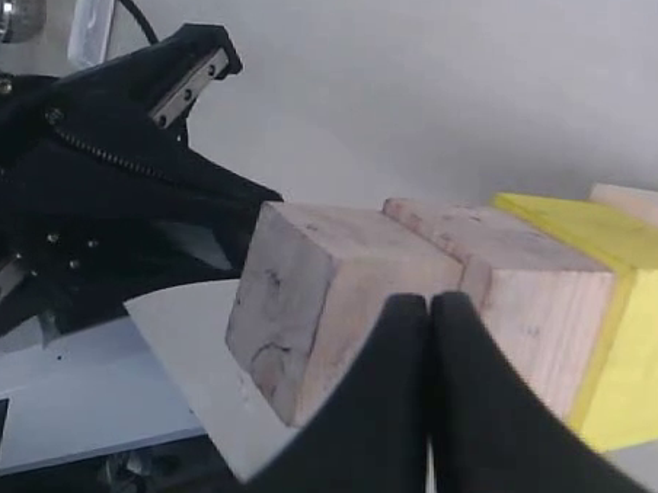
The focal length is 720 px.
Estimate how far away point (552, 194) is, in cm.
40.9
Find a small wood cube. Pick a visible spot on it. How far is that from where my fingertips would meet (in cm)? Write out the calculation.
Where the fingertips would meet: at (429, 347), depth ≈ 12.0 cm
Small wood cube: at (323, 269), depth ≈ 16.1 cm
Ahead = object depth - fingertip depth = 16.1 - 12.0 = 4.1 cm
Right of the fingertips ≈ -2.3 cm
Down from the fingertips ≈ -0.6 cm
Distance = √(ahead² + right² + down²) = √(4.1² + (-2.3)² + (-0.6)²) = 4.7 cm
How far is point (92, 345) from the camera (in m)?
1.300
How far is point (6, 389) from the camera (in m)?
1.210
